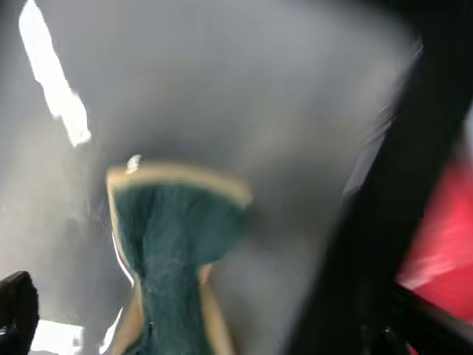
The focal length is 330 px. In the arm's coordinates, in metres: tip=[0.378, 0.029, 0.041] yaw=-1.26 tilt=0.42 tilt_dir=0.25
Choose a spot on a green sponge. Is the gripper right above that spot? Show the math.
Green sponge: at (172, 244)
Going straight down, the gripper lands at: (193, 272)
Error right in the image ~ -0.007 m
Error up in the image ~ 0.010 m
Image right, in the arm's axes = (cos(yaw), sin(yaw)) = (cos(-1.26), sin(-1.26)) = (0.306, -0.952)
Image up, in the arm's axes = (-sin(yaw), cos(yaw)) = (0.952, 0.306)
Move = error right * image right + error up * image up = -0.007 * (0.306, -0.952) + 0.010 * (0.952, 0.306) = (0.007, 0.010) m
New position = tip + move = (0.378, 0.029) + (0.007, 0.010) = (0.385, 0.039) m
Distance to move = sqrt(0.007**2 + 0.010**2) = 0.012 m
Lined up (within 0.02 m)? 0.012 < 0.02, so yes
